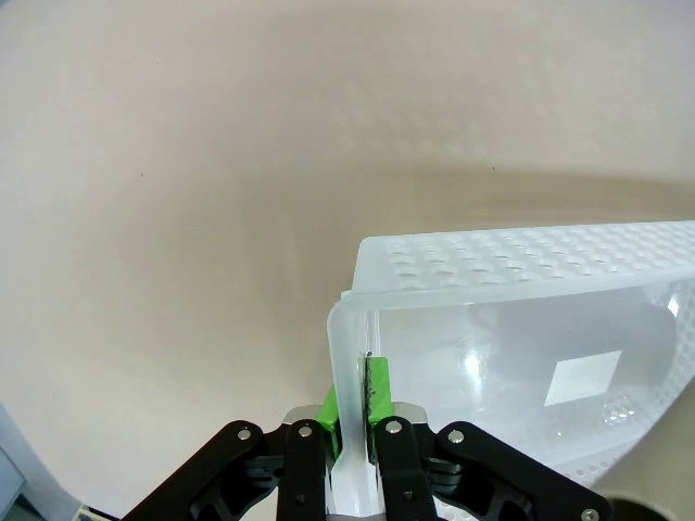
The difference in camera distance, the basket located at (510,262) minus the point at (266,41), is -3 cm.
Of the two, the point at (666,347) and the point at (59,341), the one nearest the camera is the point at (666,347).
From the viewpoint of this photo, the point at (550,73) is 15 cm away.
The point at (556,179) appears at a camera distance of 17 cm.
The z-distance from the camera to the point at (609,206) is 17 cm.
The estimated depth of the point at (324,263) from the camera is 20 cm.
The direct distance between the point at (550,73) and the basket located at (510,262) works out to 10 cm.
